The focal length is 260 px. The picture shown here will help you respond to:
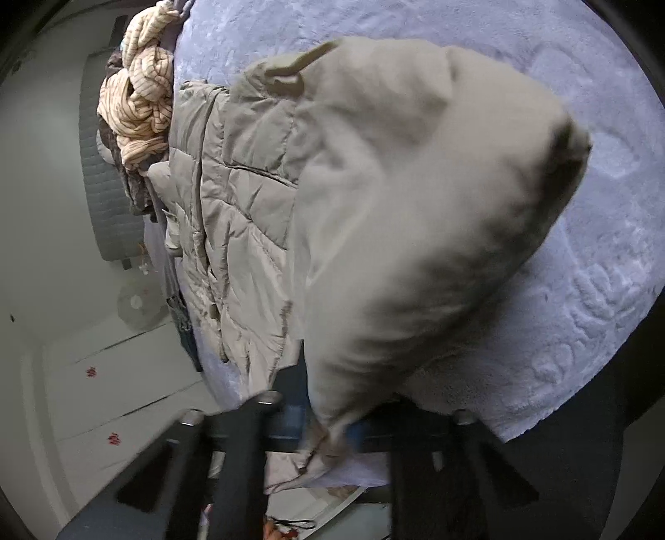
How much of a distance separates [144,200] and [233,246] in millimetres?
726

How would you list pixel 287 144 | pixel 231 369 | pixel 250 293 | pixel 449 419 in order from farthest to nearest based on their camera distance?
pixel 231 369, pixel 250 293, pixel 287 144, pixel 449 419

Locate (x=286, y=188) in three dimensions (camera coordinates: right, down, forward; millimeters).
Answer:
(-23, -53, 138)

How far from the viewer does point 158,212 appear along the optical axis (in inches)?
29.27

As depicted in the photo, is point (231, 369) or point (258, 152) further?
point (231, 369)

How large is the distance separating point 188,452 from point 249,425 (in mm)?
21

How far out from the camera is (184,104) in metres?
0.247

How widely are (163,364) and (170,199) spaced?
1902mm

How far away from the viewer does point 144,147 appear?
527mm

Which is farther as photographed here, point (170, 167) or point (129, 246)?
point (129, 246)

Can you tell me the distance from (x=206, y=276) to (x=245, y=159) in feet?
0.806

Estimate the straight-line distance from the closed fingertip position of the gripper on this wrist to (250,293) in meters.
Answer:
0.110

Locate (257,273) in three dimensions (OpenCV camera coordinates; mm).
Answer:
(-53, -6, 189)

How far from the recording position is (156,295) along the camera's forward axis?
6.345ft

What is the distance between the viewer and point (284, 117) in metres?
0.123

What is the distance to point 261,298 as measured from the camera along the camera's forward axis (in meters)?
0.196

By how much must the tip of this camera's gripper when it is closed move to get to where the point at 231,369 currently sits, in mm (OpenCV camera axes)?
(-237, 179, 440)

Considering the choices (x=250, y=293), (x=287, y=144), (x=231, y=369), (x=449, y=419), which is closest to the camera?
(x=449, y=419)

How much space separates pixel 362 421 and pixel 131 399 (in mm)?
2312

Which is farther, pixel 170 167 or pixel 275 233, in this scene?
pixel 170 167

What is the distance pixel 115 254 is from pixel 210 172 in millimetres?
2013

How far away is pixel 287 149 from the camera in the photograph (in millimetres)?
129

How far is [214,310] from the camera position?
0.435 m

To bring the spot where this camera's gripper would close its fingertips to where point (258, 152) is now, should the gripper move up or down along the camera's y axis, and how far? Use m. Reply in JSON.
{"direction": "up", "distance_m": 0.124}

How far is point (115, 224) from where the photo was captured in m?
1.364

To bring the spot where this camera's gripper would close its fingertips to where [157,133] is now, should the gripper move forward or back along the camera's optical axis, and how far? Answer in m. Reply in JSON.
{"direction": "forward", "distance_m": 0.434}

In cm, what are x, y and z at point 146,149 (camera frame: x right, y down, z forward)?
(-54.1, -39.4, 54.0)
